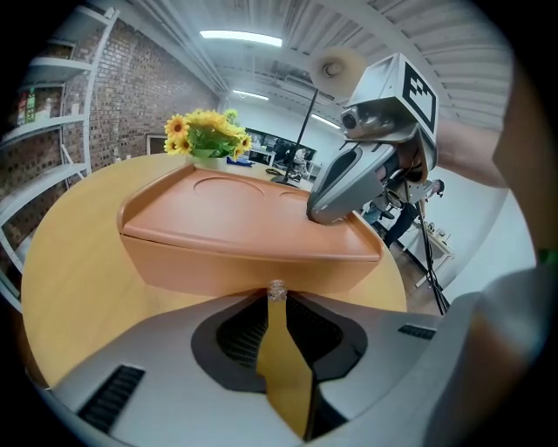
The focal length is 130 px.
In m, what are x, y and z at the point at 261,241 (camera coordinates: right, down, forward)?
(-0.013, 0.015, 0.091)

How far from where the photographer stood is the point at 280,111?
3.477 metres

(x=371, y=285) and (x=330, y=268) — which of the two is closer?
(x=330, y=268)

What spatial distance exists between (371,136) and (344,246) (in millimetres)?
110

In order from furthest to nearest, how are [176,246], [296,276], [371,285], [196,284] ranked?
[371,285] > [296,276] > [196,284] > [176,246]

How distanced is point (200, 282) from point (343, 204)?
138 millimetres

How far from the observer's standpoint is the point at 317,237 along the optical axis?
113mm

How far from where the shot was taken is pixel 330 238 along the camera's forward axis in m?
0.117

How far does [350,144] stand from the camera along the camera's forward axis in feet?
0.424

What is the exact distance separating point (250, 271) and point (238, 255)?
0.107 ft

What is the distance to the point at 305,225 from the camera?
0.406 feet

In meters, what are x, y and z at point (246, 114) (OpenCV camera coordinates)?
(-1.055, -3.363, 3.485)

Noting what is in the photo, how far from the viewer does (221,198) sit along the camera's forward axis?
121 mm

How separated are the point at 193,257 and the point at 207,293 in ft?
0.220

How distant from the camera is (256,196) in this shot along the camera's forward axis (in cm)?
14.8

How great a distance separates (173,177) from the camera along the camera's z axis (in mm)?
110

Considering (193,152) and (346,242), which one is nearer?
(346,242)

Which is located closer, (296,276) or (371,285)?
(296,276)

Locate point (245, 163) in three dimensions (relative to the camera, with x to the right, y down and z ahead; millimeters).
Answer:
(-152, -252, 553)

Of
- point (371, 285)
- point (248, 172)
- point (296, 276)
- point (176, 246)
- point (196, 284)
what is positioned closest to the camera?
point (176, 246)

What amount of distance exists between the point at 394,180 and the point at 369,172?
0.209ft

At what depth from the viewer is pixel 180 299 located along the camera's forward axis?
9.0 cm

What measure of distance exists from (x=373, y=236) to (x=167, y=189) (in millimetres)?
221
